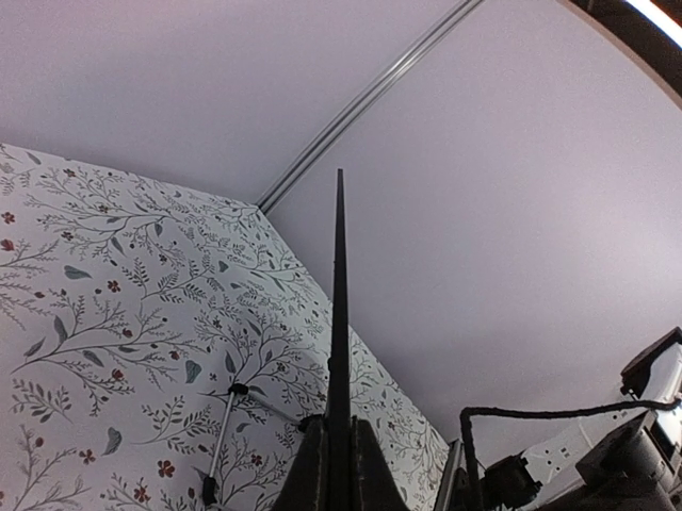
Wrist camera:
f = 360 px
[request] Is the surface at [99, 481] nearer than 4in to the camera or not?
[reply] no
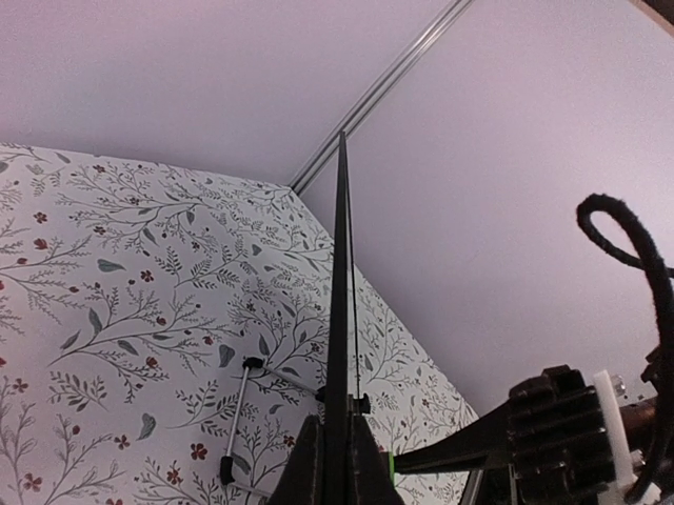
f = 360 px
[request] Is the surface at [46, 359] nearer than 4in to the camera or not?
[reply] no
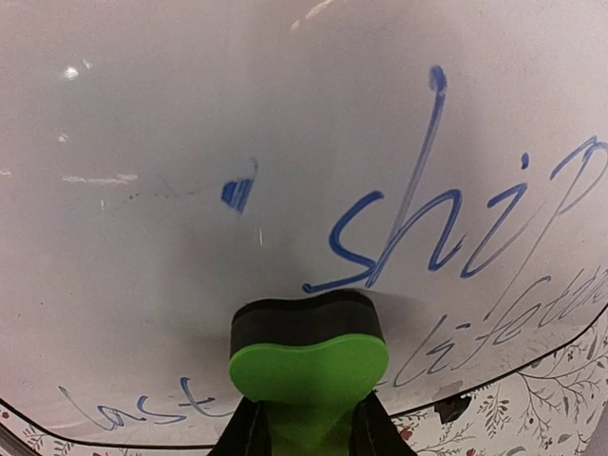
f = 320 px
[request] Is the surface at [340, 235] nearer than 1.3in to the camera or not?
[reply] no
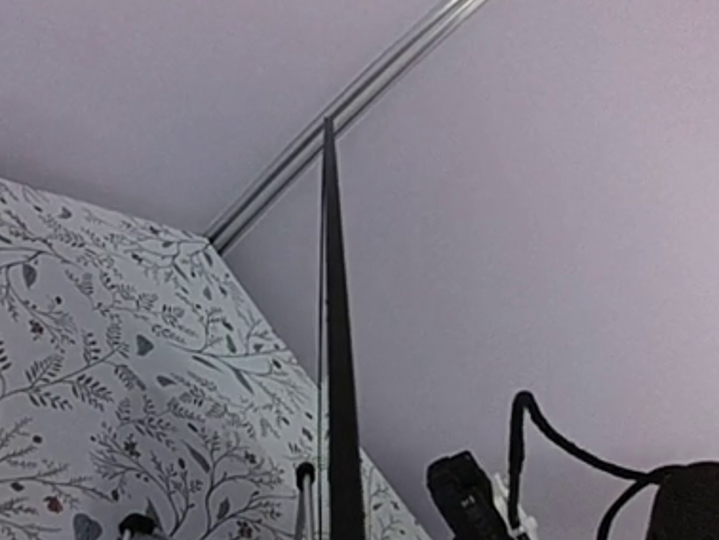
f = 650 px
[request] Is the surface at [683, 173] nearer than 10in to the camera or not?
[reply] no
